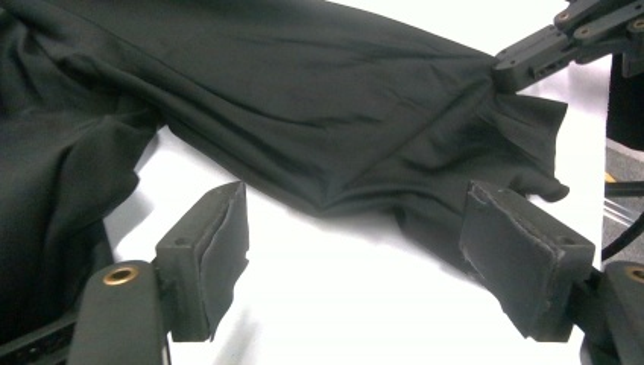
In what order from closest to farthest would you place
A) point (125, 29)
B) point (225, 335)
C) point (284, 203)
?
point (225, 335)
point (284, 203)
point (125, 29)

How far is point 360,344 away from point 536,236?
7.7 centimetres

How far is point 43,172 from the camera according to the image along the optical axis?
0.104 metres

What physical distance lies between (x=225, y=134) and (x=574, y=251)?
0.122 metres

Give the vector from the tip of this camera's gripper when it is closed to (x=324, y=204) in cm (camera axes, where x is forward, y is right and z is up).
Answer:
(1.7, -0.9, -0.1)

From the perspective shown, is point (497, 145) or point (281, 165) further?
point (497, 145)

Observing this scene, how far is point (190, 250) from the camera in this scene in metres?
0.065

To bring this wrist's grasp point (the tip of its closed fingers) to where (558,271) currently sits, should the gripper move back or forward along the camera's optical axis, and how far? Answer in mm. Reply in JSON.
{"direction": "back", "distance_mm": 50}

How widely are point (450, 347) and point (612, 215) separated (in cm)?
131.5

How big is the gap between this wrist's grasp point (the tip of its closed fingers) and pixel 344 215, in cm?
2.4

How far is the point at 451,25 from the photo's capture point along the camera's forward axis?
10.46 inches

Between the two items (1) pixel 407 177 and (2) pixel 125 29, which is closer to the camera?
(1) pixel 407 177

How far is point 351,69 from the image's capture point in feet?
0.602

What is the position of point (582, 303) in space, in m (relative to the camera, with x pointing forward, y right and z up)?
(0.062, 0.050, -0.023)

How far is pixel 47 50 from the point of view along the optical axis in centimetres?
14.2

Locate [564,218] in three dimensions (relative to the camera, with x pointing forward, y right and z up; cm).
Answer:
(17.6, 13.0, -1.9)

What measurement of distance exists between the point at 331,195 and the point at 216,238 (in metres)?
0.064

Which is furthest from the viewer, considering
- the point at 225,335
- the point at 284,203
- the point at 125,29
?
the point at 125,29

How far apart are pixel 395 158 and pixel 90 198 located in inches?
4.83

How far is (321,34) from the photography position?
189 millimetres

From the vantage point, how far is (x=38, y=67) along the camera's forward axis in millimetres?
139

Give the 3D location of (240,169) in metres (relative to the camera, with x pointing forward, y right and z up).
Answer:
(0.135, -0.033, 0.005)

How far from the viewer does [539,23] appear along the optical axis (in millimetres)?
303

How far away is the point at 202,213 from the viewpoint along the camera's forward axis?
80 millimetres

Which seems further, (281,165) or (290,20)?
(290,20)

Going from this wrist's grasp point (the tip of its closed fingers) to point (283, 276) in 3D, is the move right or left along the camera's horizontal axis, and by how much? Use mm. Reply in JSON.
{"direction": "left", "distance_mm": 25}

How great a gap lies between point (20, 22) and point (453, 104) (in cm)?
21.7
